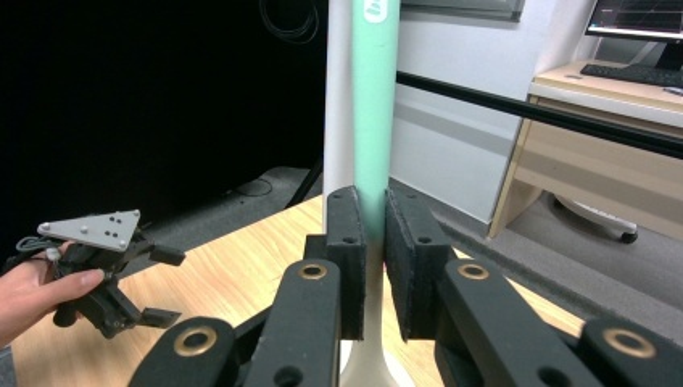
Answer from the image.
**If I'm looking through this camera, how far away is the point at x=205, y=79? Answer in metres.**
About 1.391 m.

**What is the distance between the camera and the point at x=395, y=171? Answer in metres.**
Close to 1.911 m.

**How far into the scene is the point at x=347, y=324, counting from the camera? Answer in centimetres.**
About 8.1 cm from the camera.

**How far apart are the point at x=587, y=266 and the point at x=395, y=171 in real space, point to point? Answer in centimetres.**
Straight line: 96.9 cm.

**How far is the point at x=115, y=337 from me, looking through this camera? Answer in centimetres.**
About 44.7 cm.

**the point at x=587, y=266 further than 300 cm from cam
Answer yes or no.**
no

